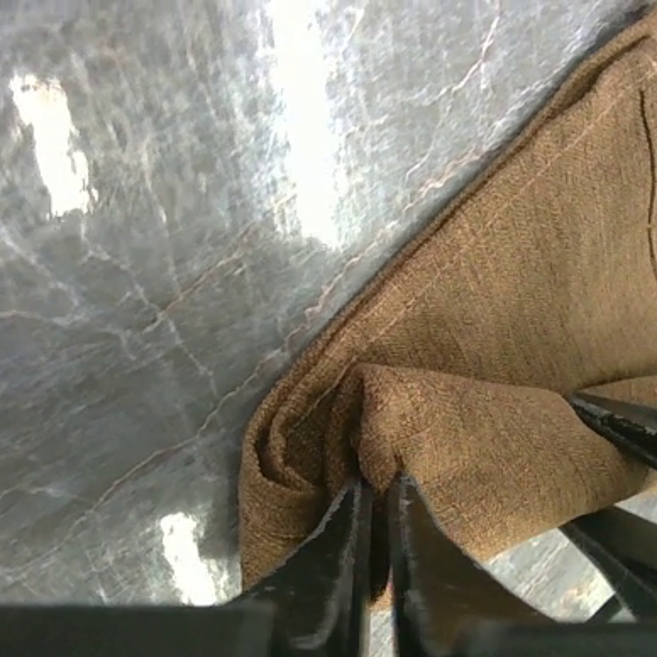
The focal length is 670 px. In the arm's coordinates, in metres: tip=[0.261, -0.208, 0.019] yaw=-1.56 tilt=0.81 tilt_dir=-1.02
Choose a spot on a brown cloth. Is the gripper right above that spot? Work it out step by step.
Brown cloth: at (542, 288)
Going straight down, the gripper lands at: (340, 465)
Error right in the picture ≈ 0.070 m
Error up in the picture ≈ 0.029 m
Picture right, in the arm's axes = (cos(yaw), sin(yaw)) = (cos(-1.56), sin(-1.56)) = (0.011, -1.000)
Picture up, in the arm's axes = (-sin(yaw), cos(yaw)) = (1.000, 0.011)
Move = error right · picture right + error up · picture up = 0.070 · (0.011, -1.000) + 0.029 · (1.000, 0.011) = (0.030, -0.070) m
Goal = tip + move = (0.261, -0.208) + (0.030, -0.070) = (0.291, -0.278) m
Length of the move = √(0.030² + (-0.070)²) = 0.076 m
Lined up (within 0.02 m)? 0.076 ≥ 0.02, so no
